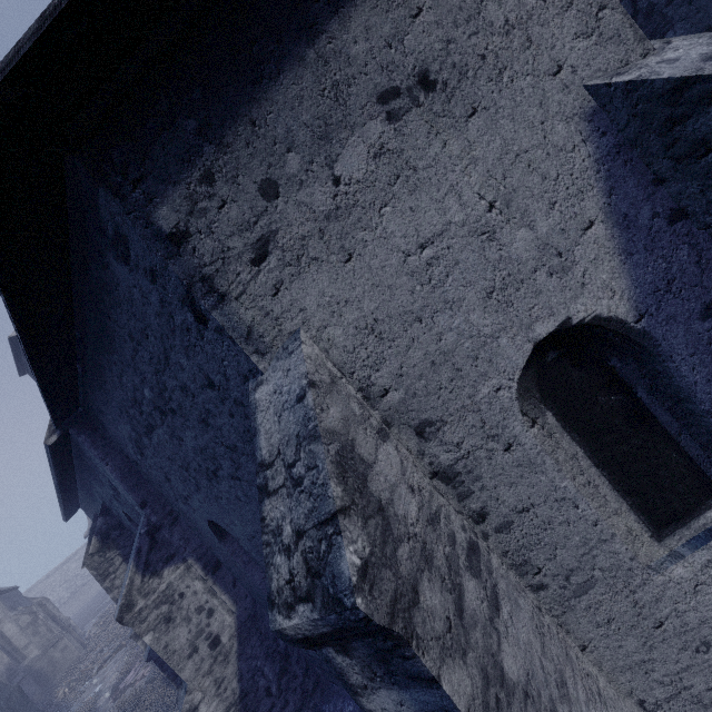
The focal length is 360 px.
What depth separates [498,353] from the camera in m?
2.53

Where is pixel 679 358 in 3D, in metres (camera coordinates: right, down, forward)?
(2.22, 0.02, 2.44)

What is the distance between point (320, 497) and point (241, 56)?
2.89m

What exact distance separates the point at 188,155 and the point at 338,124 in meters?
1.08

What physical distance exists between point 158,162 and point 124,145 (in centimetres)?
28

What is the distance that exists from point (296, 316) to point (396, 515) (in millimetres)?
1484

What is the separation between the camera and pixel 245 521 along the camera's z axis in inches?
188

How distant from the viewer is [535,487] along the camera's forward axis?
8.59 feet

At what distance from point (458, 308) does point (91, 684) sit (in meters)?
28.3

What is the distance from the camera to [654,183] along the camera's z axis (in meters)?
2.33

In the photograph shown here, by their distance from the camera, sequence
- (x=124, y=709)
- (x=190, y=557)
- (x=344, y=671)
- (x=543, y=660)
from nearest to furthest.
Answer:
(x=344, y=671)
(x=543, y=660)
(x=190, y=557)
(x=124, y=709)

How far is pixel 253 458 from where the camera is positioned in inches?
141

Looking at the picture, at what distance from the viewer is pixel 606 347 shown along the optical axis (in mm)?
2625

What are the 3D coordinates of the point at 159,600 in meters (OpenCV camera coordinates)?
(-3.51, 4.36, 6.36)

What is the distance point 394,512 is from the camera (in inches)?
81.1

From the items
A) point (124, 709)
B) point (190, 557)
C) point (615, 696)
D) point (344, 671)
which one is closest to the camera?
point (344, 671)

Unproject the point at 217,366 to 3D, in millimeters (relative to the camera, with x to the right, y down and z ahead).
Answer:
(-1168, 89, 3002)

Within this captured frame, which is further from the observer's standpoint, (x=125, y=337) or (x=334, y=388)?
(x=125, y=337)

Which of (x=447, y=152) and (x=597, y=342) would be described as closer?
(x=447, y=152)

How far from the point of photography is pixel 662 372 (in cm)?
254

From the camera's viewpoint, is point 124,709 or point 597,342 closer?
point 597,342

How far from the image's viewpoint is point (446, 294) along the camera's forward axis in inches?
98.6

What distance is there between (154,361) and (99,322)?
36.7 inches
